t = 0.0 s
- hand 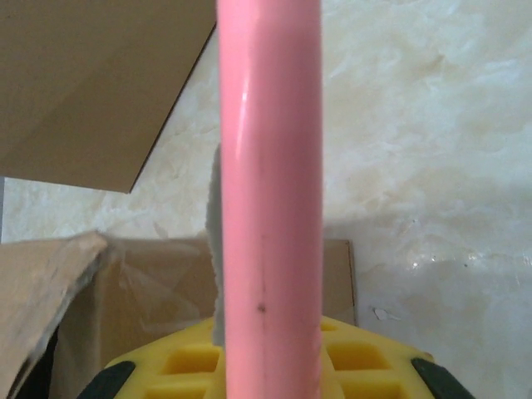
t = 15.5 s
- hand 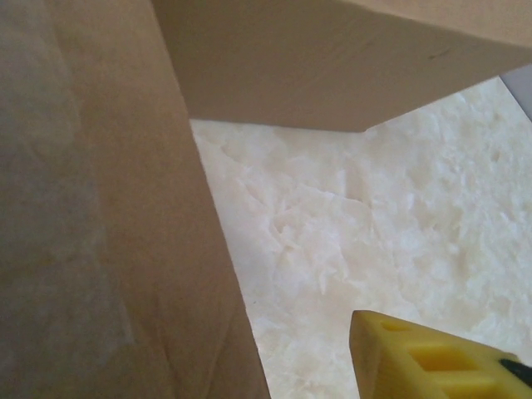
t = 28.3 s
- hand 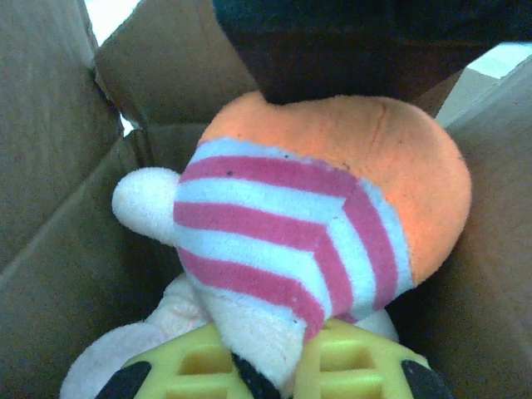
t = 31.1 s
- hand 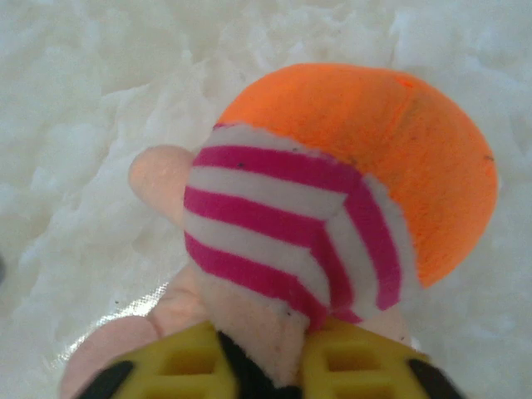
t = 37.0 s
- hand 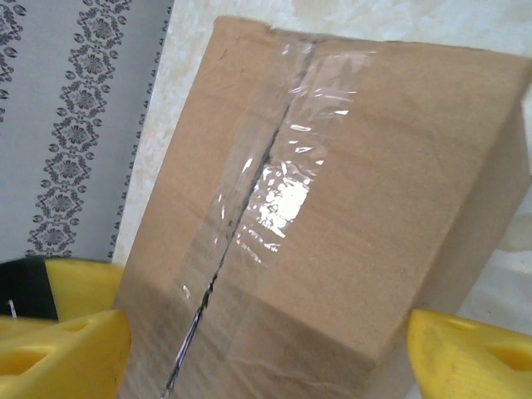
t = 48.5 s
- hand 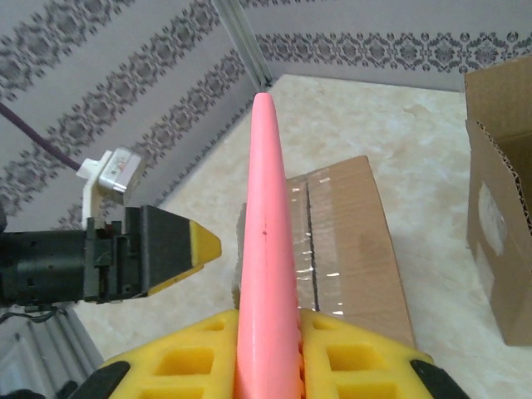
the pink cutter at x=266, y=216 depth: 8 centimetres
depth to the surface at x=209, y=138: 83 centimetres
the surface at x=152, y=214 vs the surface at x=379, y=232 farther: The surface at x=379, y=232
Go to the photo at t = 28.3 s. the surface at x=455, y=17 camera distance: 3 centimetres
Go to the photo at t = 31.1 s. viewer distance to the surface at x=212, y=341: 7 centimetres
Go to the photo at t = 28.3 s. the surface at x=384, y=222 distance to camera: 7 centimetres
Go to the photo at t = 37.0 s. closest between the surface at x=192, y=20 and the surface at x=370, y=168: The surface at x=370, y=168
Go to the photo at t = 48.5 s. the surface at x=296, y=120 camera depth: 69 centimetres
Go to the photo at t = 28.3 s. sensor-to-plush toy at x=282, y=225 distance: 7 centimetres
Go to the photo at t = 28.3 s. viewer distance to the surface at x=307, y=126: 7 centimetres
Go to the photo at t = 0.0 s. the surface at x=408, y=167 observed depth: 20 centimetres
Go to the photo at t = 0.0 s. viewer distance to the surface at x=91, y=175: 32 centimetres
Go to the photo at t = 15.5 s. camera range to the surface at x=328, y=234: 30 centimetres
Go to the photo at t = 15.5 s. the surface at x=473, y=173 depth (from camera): 37 centimetres
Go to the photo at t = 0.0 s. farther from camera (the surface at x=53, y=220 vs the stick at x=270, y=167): The surface at x=53, y=220
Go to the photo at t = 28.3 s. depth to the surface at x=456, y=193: 8 centimetres
